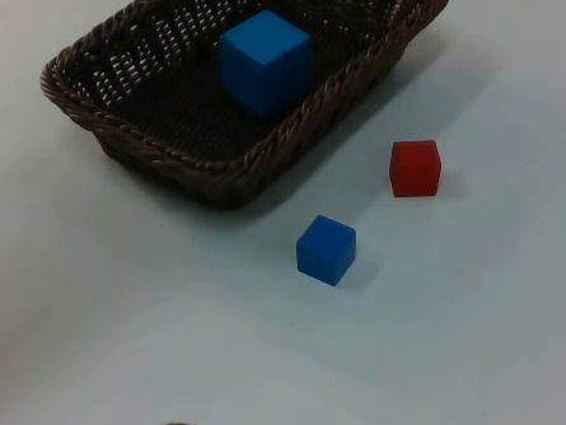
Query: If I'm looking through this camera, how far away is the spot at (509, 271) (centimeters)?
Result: 51.0 cm
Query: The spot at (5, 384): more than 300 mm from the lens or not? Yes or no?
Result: yes
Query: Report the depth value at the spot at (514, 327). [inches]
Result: 18.8 in
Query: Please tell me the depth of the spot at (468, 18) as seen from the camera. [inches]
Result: 28.6 in
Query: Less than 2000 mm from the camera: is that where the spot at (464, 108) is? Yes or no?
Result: yes
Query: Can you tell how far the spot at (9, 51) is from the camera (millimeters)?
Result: 695 mm
